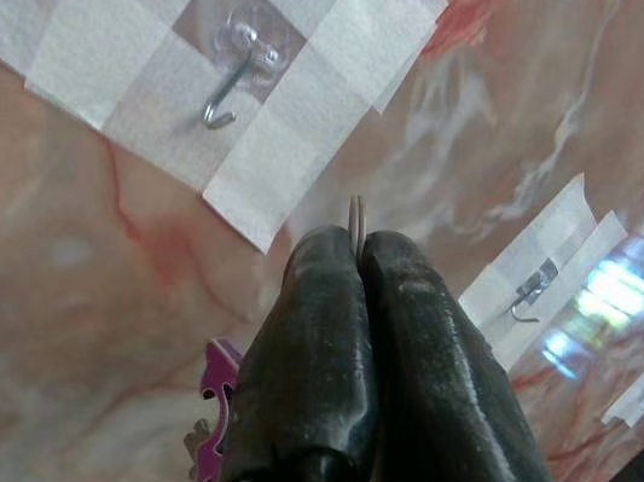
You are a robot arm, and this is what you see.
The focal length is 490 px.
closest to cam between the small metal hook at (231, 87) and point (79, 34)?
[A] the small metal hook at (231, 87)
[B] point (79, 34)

[B]

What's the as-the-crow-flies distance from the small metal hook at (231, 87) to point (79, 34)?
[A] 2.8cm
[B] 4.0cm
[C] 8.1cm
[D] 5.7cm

[B]

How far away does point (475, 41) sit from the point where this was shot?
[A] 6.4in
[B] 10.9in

[A]

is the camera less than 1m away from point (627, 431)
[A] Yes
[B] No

[A]

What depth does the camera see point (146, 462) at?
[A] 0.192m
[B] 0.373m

[A]

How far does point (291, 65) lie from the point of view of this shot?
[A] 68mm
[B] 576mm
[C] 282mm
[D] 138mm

[D]

